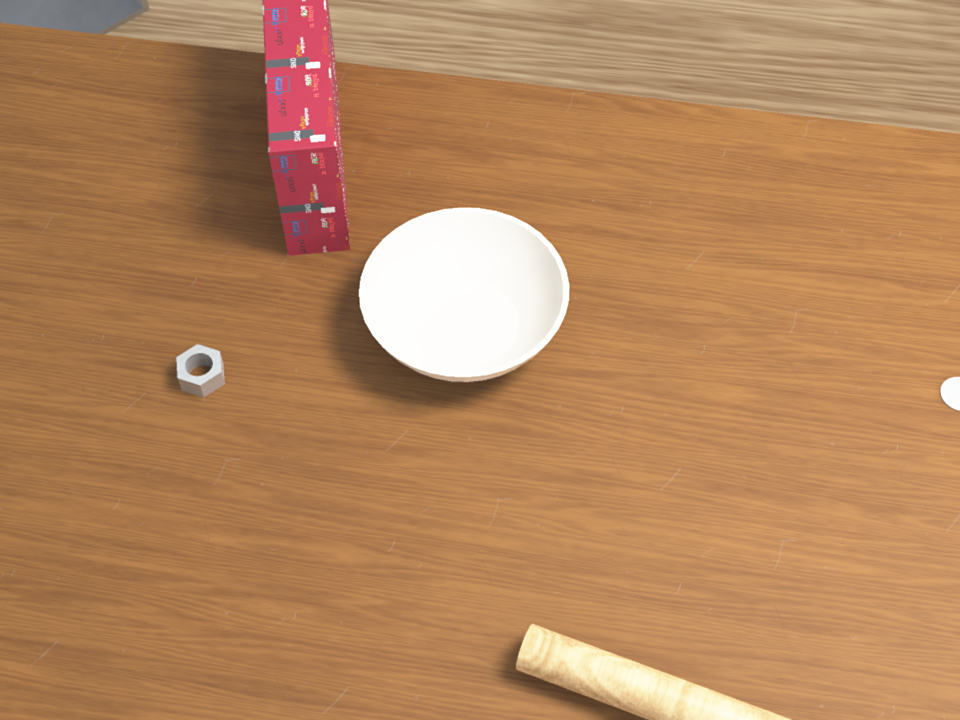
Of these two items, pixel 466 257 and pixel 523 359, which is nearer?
pixel 523 359

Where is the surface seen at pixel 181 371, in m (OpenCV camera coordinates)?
(-0.176, 0.007, 0.859)

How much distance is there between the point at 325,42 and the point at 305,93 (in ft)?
0.14

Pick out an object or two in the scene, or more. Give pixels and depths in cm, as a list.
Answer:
- box (305, 125): 85.2 cm
- nut (197, 360): 87.2 cm

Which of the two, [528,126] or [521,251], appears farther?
[528,126]

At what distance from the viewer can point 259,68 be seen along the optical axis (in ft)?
3.33

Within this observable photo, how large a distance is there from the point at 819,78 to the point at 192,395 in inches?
49.81

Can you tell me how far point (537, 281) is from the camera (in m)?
0.89

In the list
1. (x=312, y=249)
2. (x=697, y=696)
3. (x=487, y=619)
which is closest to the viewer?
(x=697, y=696)

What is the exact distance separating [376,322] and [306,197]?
8.9cm

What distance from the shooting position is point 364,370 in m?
0.87

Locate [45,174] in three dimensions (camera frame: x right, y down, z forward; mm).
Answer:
(-287, -123, 963)

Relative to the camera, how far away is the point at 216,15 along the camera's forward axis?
197.9cm

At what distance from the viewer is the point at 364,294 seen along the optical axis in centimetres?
85.7

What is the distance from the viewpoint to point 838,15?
6.450 feet

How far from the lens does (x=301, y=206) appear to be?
34.80 inches

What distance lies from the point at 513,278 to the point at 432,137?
13.8cm

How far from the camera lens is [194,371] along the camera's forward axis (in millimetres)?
875
